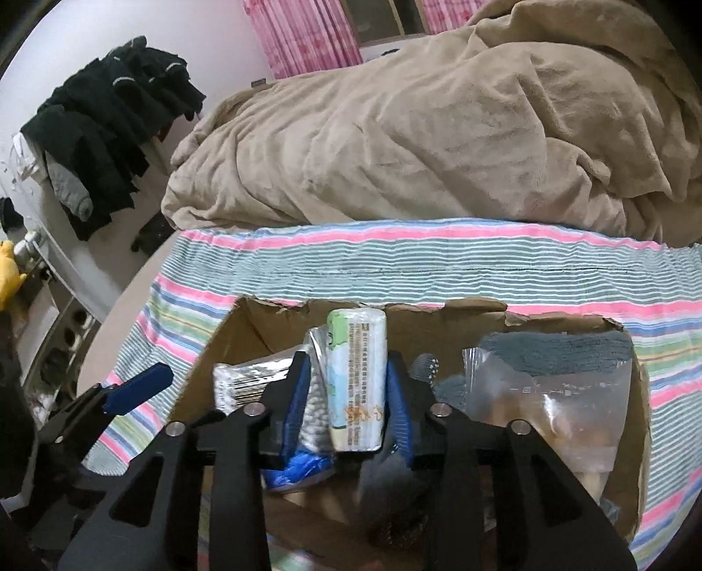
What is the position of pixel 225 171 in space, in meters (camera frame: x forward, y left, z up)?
(0.407, 0.213, 0.204)

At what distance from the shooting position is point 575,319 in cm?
9.8

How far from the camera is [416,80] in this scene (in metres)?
0.24

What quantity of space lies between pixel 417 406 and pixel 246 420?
2.16 inches

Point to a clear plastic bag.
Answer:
(549, 395)

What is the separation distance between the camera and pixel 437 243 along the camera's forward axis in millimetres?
236

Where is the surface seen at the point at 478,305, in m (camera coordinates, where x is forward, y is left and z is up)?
(0.120, -0.064, -0.009)

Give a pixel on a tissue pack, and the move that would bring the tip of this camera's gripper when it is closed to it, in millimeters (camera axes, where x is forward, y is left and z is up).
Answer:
(357,381), offset (-23, -3, -2)

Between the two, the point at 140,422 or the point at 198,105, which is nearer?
the point at 140,422

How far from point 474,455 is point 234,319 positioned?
176 mm

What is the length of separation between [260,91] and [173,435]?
0.78 m

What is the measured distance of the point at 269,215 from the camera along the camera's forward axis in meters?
0.39

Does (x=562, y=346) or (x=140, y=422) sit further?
(x=140, y=422)

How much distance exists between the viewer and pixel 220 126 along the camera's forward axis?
0.50 meters

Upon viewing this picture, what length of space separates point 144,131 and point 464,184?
1.53m

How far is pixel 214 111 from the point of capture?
1.657ft

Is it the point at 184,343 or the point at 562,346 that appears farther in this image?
the point at 184,343

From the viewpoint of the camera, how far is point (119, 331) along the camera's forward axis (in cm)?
38.2

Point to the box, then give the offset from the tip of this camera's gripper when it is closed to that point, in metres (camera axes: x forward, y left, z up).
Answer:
(245, 325), offset (0.067, 0.079, 0.008)

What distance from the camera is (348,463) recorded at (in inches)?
5.31
